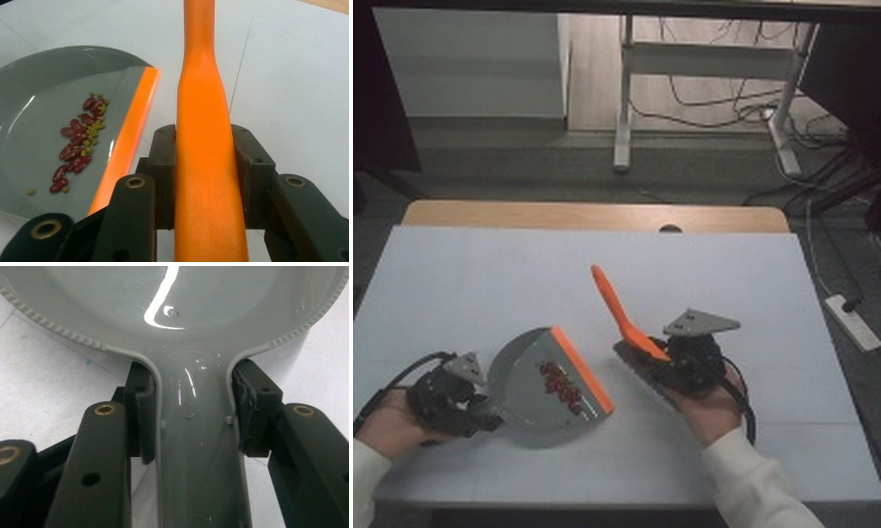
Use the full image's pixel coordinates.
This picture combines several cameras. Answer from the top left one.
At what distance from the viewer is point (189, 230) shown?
7.2 cm

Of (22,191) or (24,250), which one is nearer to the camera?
(24,250)

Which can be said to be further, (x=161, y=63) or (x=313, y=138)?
(x=161, y=63)

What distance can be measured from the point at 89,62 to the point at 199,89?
0.20m

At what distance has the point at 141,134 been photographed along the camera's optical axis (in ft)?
0.69

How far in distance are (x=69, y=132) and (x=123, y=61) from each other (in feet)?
0.35

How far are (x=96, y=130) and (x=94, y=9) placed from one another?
23.0cm

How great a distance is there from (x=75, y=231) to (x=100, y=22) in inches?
13.00

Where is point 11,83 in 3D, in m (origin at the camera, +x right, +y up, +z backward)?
(-0.175, 0.052, -0.259)

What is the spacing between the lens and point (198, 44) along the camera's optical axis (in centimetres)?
12.8

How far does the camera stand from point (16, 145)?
0.21 m

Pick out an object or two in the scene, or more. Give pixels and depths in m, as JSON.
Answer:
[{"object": "orange lip", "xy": [128, 131], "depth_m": 0.213}, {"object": "dustpan", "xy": [12, 119], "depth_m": 0.235}]

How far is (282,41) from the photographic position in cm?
27.4

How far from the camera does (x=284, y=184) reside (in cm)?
7.0

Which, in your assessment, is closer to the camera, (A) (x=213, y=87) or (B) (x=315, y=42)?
(A) (x=213, y=87)

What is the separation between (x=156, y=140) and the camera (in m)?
0.10

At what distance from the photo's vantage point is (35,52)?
30.2cm

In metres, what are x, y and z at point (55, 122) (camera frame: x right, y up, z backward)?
(-0.113, 0.008, -0.228)
